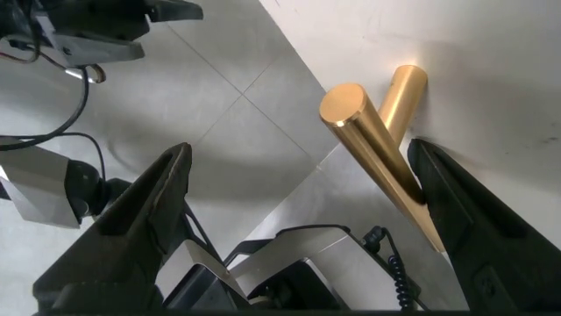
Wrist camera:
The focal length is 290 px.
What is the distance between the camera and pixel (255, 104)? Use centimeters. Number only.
75.8

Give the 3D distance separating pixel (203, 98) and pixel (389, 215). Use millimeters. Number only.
628

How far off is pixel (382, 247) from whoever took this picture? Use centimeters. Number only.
75.3

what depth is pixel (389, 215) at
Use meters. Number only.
0.863

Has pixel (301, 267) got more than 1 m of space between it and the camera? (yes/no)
no

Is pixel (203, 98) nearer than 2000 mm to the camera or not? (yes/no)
yes

